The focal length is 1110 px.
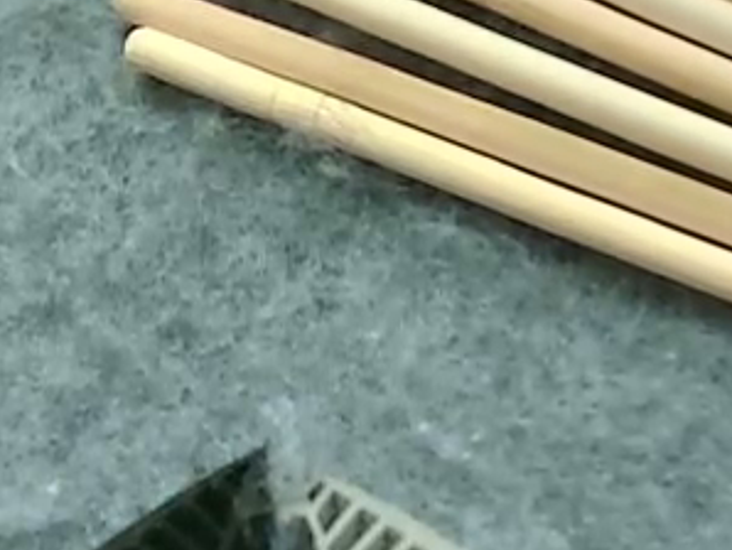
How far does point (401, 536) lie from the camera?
10.6 centimetres

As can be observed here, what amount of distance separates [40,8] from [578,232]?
2.95 inches

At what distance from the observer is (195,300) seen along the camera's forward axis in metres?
0.139

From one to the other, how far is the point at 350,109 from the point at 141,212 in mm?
30

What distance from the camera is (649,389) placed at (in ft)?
0.439

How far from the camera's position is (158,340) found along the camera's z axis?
139 millimetres

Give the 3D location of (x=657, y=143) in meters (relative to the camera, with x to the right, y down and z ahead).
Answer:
(0.035, -0.016, 0.133)

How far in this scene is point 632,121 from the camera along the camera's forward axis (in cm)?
13.3

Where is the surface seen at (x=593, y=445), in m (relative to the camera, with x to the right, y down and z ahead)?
(0.027, 0.021, 0.134)

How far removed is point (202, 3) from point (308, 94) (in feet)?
0.060

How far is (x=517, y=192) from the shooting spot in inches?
5.24

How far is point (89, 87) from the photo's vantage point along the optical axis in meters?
0.143

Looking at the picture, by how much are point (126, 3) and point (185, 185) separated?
2.4 centimetres

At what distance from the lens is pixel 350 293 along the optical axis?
0.138 metres

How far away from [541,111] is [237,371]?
5.0cm

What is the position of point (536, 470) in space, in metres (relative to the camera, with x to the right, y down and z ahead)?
(0.021, 0.024, 0.134)

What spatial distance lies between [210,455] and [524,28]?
0.216 feet

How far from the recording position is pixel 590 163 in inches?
5.28
